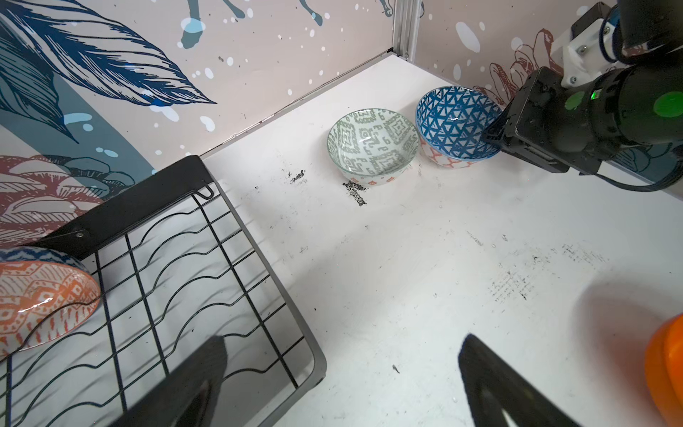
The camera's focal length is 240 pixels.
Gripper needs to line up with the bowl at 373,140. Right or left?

right

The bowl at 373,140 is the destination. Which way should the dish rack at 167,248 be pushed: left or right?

right

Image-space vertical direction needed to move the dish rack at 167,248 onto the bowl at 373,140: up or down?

up

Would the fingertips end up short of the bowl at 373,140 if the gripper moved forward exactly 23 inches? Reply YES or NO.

NO

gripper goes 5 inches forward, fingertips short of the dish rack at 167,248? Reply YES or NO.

YES

